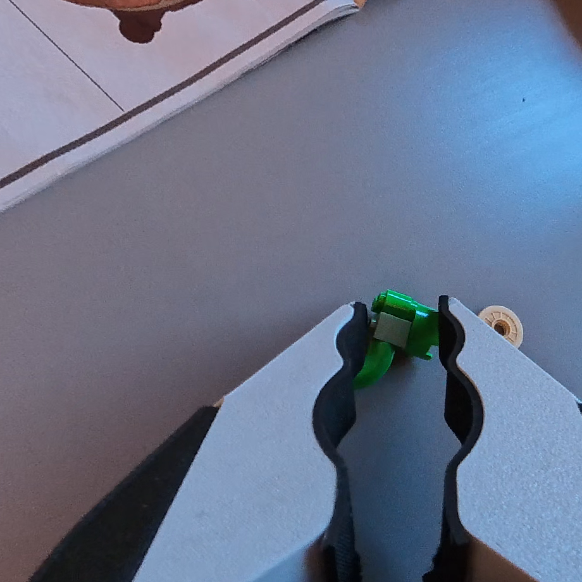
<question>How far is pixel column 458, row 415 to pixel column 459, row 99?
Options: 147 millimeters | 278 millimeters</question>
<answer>147 millimeters</answer>
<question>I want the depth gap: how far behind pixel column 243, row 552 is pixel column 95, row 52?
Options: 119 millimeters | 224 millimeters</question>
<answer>119 millimeters</answer>
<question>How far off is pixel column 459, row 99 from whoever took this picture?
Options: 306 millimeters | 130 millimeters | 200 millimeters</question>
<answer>200 millimeters</answer>
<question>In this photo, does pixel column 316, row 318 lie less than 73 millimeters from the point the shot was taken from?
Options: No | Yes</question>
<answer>No</answer>
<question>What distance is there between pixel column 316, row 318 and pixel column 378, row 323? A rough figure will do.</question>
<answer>22 millimeters</answer>
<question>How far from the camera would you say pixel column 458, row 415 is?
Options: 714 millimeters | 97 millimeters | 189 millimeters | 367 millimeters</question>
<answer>97 millimeters</answer>
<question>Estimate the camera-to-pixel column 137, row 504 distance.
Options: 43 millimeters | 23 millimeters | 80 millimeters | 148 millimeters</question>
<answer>80 millimeters</answer>
